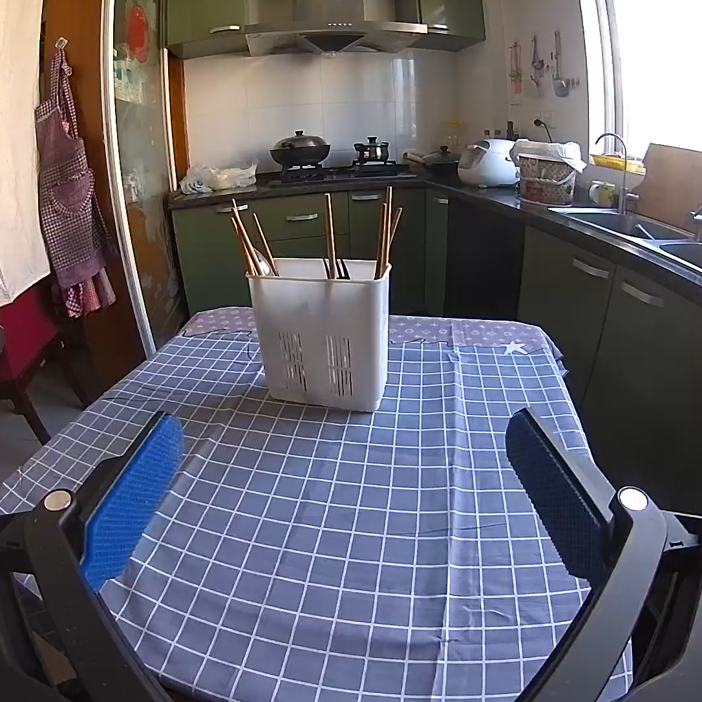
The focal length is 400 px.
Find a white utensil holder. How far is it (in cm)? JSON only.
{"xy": [323, 331], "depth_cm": 40.2}
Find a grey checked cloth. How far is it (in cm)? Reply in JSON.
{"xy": [330, 564], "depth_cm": 26.0}
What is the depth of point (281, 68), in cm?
205.2
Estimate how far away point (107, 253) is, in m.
1.28
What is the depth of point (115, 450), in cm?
37.5
